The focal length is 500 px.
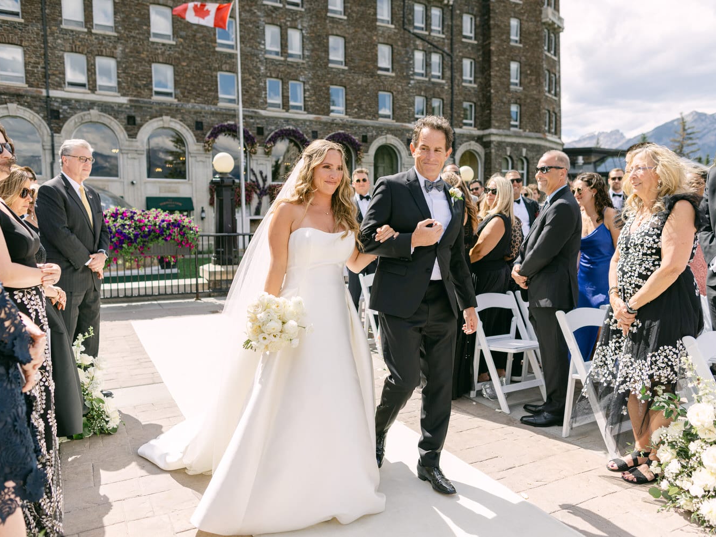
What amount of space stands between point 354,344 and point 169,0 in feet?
91.1

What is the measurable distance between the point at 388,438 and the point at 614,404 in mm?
1772

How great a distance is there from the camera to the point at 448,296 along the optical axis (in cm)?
342

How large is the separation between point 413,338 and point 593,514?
153 cm

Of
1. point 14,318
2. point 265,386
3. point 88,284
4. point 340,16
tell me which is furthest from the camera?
point 340,16

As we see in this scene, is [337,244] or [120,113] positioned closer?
[337,244]

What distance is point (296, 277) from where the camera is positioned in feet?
10.4

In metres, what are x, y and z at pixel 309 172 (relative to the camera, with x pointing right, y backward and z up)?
(-0.32, -3.24, 0.62)

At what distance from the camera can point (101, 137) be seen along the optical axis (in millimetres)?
24516

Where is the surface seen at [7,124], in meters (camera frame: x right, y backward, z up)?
(-15.90, -22.58, 6.54)

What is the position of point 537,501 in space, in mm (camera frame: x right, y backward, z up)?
(1168, -3248, -1513)

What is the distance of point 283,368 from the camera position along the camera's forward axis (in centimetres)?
304

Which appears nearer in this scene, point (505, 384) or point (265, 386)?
point (265, 386)

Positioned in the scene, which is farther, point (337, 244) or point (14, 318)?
point (337, 244)

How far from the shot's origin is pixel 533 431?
14.4 feet

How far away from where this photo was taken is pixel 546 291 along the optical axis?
4.58 m

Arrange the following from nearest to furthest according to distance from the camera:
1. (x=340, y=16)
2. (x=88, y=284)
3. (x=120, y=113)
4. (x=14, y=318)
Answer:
(x=14, y=318)
(x=88, y=284)
(x=120, y=113)
(x=340, y=16)

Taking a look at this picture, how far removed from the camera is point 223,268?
1149cm

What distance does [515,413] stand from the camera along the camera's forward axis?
4822 millimetres

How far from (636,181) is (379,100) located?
29.7 m

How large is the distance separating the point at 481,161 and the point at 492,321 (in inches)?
1246

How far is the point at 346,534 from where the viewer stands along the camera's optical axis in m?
2.83

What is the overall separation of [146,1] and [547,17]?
1094 inches
